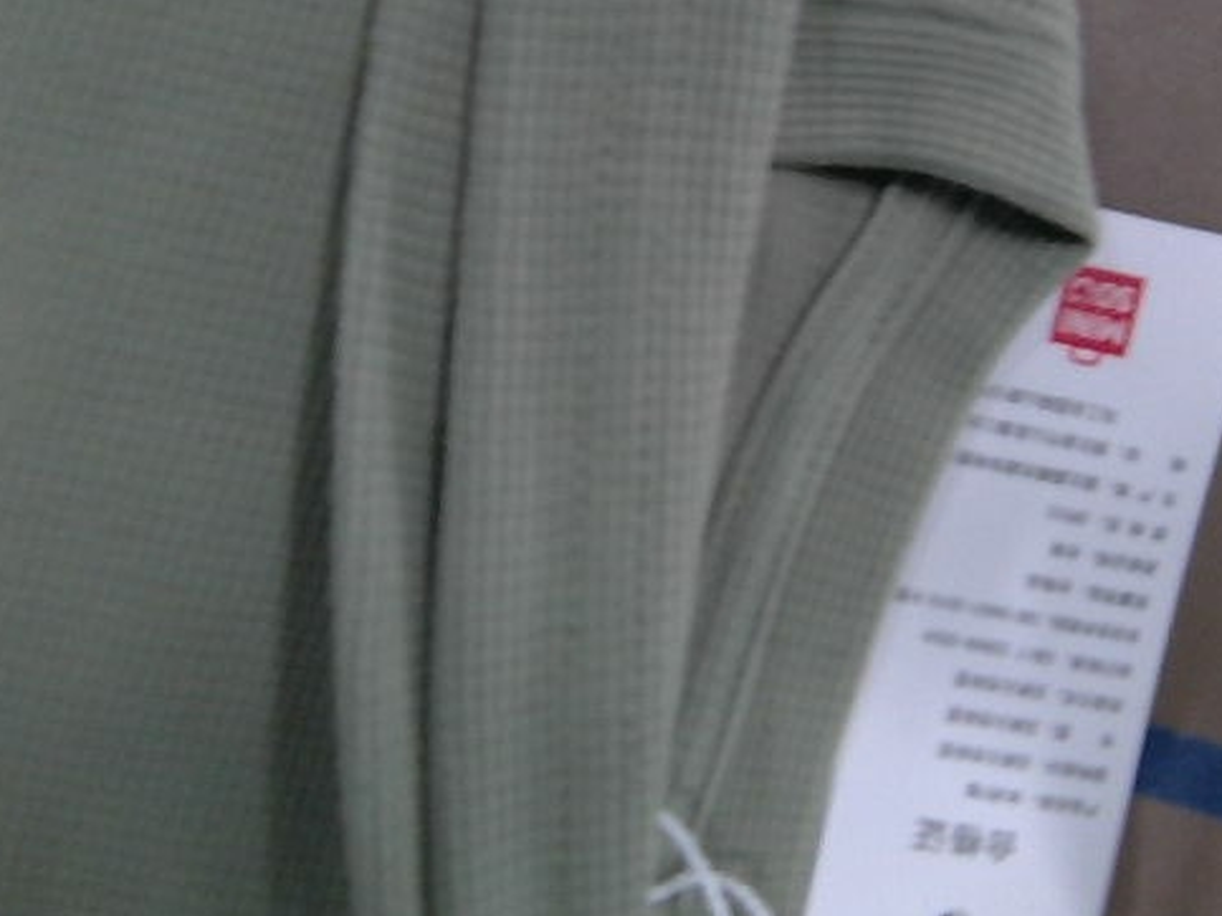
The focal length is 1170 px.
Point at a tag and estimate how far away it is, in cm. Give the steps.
Pixel: (1000, 714)
Opposite edges: (951, 911), (1127, 215)
Size in the image = √((1127 − 951)² + (911 − 215)²) = 718 px
True size ≈ 9.3 cm
Distance = focal length × true size / size in the image = 1170 × 9.3 / 718 = 15.2 cm
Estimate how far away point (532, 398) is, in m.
0.132
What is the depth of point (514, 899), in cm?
13.5
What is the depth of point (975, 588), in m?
0.150
